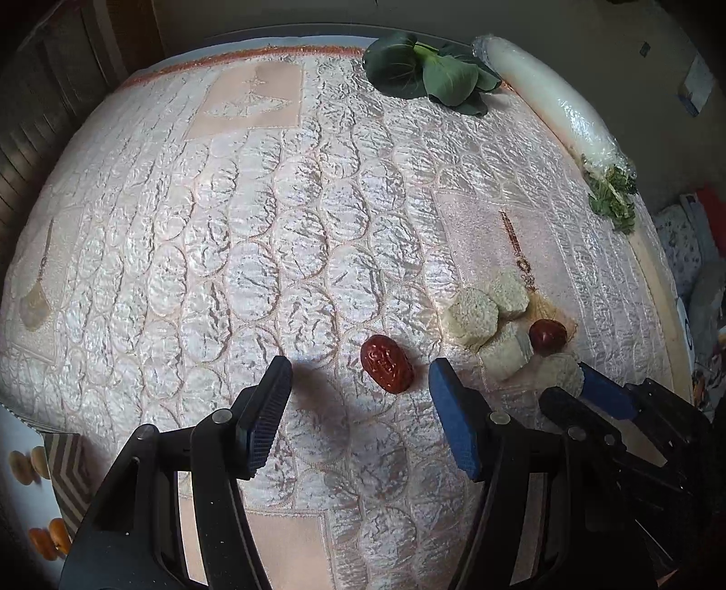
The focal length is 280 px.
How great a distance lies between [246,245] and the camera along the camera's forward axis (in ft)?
0.47

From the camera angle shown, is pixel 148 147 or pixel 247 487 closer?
pixel 247 487

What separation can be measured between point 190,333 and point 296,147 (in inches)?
5.48

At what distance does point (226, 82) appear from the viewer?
0.655ft

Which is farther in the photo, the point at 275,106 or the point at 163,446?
the point at 275,106

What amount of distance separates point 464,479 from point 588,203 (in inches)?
10.95

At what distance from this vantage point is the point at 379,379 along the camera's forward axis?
0.12 metres

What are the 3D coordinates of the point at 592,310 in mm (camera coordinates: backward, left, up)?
(-161, -182, -10)

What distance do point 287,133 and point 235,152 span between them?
41 millimetres

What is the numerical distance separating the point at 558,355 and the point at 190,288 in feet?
0.69

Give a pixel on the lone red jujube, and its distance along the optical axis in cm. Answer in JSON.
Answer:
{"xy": [387, 370], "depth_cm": 11.8}

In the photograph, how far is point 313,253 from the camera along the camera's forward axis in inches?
5.83

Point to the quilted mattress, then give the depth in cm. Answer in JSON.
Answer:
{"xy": [254, 236], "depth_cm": 14.6}

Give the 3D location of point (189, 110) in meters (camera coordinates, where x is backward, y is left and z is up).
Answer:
(-0.183, 0.159, 0.174)

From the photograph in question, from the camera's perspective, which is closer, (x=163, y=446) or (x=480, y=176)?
(x=163, y=446)

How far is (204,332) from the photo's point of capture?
0.12 meters

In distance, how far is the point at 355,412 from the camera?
12.4cm

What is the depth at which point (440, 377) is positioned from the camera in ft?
0.34

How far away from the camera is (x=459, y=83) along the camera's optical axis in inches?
7.72
